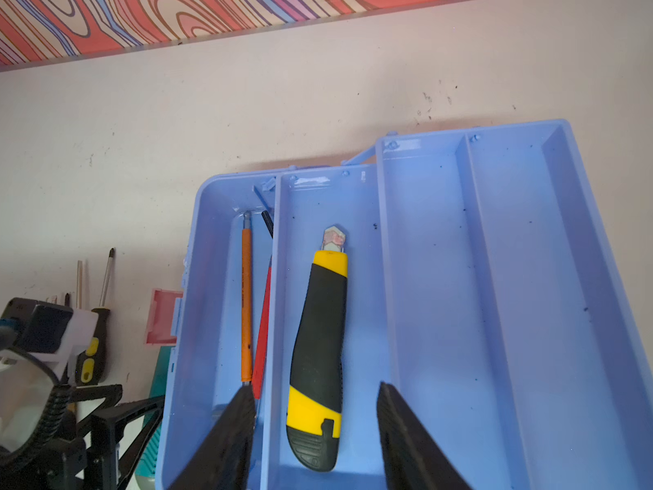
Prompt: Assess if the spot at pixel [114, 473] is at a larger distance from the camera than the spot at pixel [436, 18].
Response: no

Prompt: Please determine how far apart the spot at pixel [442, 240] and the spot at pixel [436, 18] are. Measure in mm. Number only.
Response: 379

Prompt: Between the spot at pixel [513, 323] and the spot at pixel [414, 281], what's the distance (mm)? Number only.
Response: 62

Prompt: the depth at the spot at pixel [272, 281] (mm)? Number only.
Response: 213

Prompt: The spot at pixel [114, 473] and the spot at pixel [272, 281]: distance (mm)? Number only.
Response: 173

